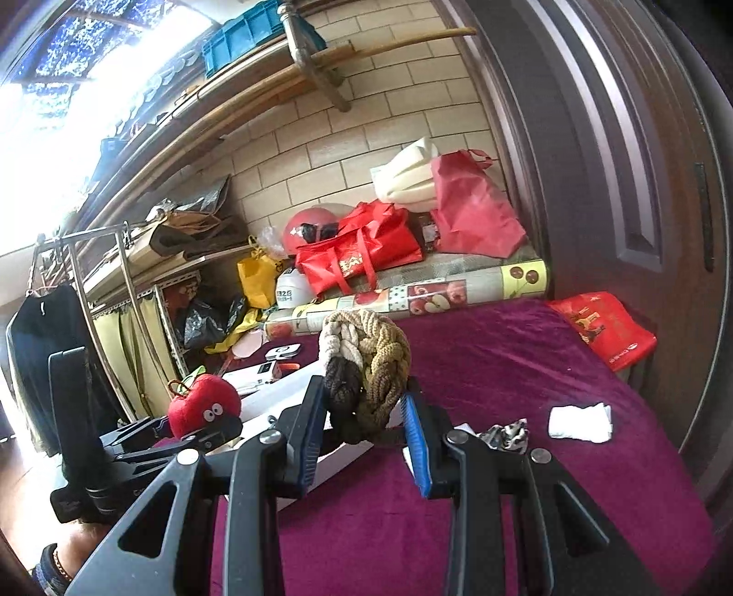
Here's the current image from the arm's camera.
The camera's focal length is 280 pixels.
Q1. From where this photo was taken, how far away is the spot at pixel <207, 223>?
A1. 108.4 centimetres.

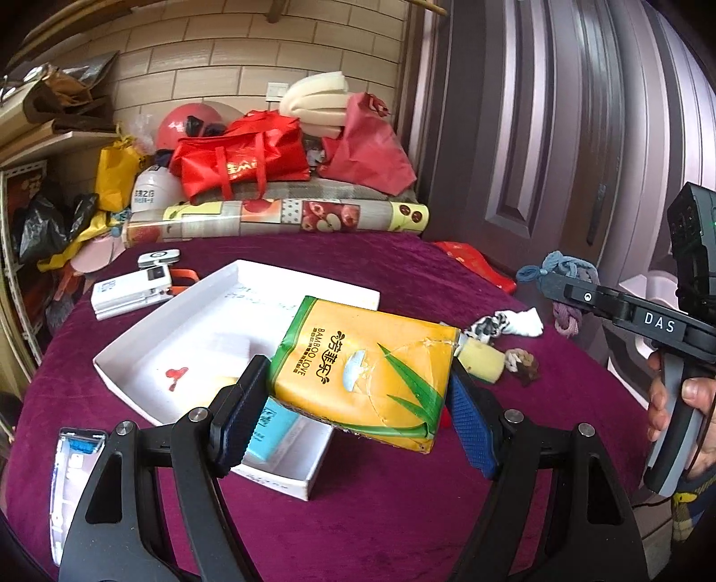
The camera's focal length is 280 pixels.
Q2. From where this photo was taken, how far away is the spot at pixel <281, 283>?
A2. 43.3 centimetres.

